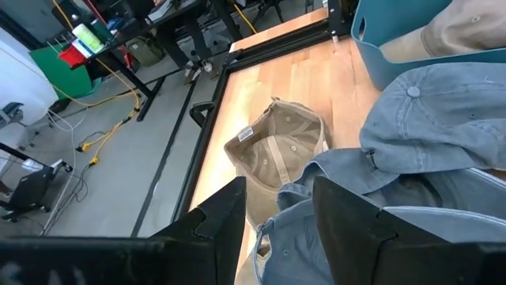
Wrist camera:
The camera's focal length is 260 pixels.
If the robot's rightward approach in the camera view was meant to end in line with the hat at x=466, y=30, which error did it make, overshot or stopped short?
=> stopped short
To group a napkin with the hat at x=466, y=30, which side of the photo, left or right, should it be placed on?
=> right
